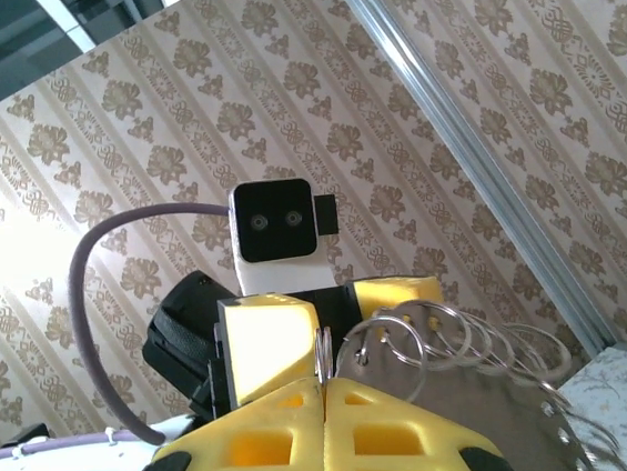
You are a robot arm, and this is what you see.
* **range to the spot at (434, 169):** 0.796 meters
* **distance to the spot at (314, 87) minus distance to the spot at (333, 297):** 0.567 meters
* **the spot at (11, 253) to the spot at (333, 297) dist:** 0.704 meters
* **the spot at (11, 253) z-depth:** 0.708 meters
